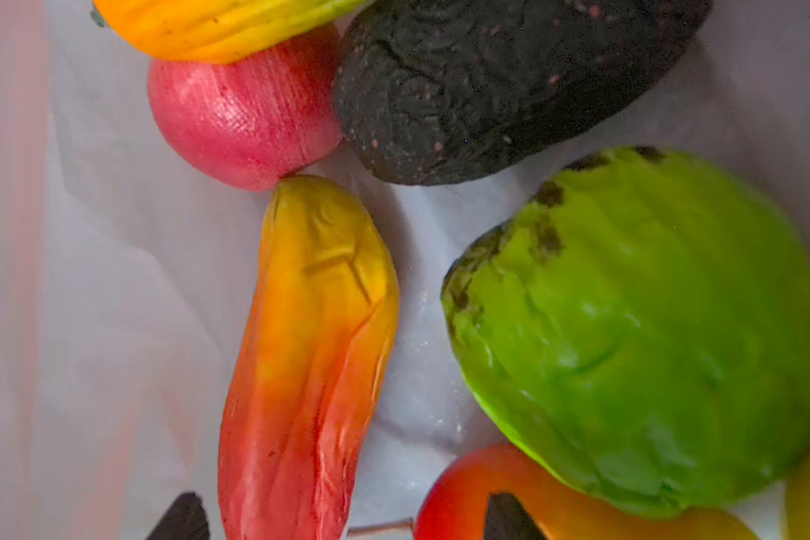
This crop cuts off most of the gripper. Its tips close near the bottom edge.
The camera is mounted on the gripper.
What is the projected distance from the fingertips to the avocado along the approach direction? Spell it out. Five centimetres.
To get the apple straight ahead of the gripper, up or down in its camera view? Up.
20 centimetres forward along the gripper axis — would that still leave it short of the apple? No.
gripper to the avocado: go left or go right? Right.
